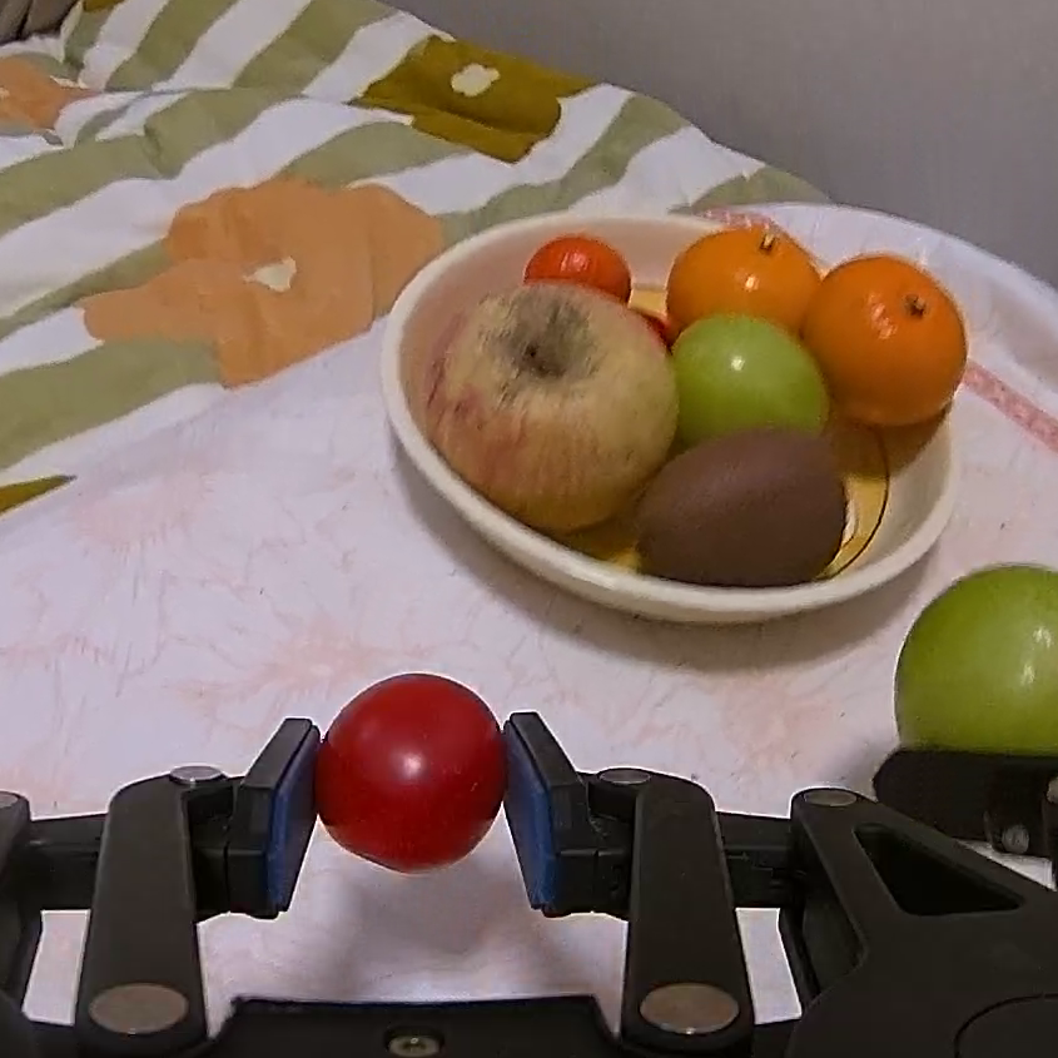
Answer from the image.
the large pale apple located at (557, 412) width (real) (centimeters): 7.2
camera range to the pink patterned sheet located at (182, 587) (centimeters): 28.2
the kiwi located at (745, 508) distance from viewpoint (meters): 0.244
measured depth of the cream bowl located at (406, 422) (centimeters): 28.1
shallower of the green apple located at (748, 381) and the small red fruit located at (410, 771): small red fruit
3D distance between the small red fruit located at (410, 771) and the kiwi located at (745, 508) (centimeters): 14.5
